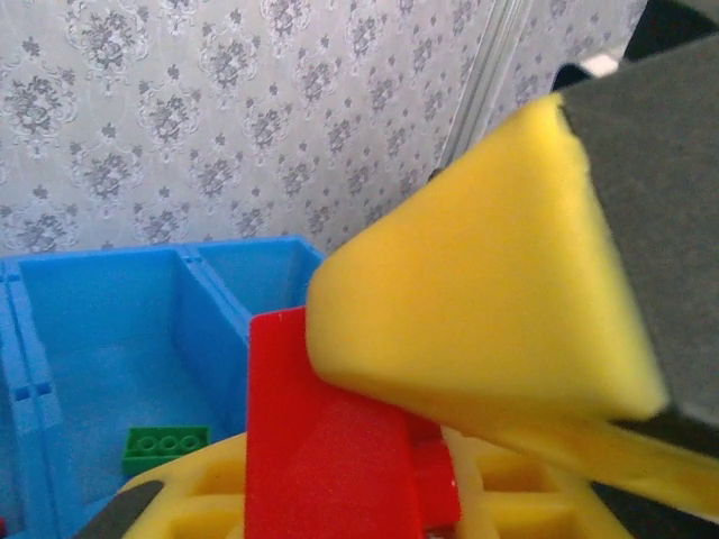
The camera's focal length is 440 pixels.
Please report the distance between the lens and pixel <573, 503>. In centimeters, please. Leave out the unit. 5.6
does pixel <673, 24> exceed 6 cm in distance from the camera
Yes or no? yes
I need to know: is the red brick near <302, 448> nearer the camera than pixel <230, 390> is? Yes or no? yes
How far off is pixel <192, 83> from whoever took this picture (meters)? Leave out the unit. 0.461
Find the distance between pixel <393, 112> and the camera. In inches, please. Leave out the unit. 26.0
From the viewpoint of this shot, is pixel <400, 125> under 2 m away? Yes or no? yes
